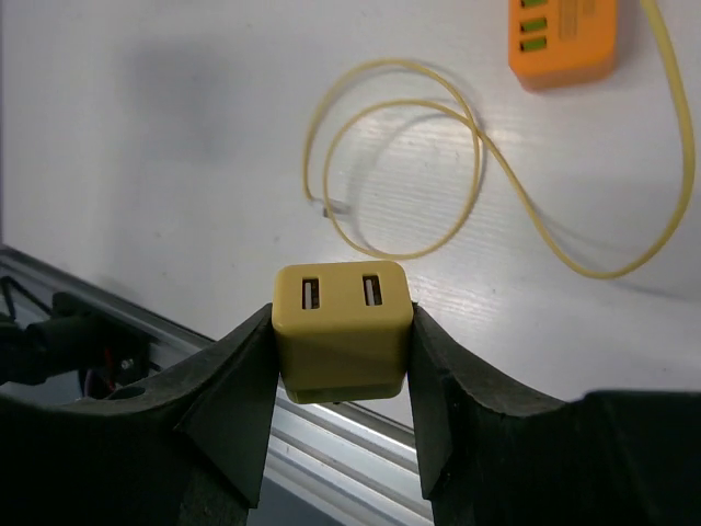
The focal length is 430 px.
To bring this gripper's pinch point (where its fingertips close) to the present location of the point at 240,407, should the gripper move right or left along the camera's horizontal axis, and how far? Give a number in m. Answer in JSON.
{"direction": "left", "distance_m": 0.021}

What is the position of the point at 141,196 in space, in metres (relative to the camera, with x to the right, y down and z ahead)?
(-0.230, -0.068, 0.453)

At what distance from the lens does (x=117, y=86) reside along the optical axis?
0.462 meters

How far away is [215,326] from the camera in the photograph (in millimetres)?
406

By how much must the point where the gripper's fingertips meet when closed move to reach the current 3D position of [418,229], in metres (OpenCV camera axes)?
(0.046, -0.039, 0.141)

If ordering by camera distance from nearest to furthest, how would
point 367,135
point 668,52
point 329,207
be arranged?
point 668,52
point 367,135
point 329,207

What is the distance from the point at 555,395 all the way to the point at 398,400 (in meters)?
0.107

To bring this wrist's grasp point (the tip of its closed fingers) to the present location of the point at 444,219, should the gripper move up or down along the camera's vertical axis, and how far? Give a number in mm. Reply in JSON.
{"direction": "up", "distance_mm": 45}

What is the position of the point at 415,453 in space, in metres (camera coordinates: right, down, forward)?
(0.040, 0.137, 0.304)

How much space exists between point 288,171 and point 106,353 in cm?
33.0

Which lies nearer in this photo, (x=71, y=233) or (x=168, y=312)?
(x=168, y=312)

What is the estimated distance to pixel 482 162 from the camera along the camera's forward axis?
0.264m

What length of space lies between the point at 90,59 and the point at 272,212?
32.8cm

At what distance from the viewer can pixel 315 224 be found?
335 millimetres

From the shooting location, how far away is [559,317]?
24.8 centimetres

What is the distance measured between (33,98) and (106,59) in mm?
183

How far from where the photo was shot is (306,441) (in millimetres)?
357

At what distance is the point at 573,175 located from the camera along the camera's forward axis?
239 mm

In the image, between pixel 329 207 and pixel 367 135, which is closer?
pixel 367 135

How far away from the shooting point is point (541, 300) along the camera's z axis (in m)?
0.253

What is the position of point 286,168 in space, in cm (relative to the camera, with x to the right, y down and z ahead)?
(-5.9, -7.5, 34.7)

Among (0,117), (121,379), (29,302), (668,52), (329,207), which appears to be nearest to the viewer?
(668,52)

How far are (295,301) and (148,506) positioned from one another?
6.7cm

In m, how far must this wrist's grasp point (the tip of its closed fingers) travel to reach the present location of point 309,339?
0.030

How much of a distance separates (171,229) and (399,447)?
29.9 cm

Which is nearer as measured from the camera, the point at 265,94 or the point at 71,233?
the point at 265,94

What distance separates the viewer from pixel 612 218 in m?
0.230
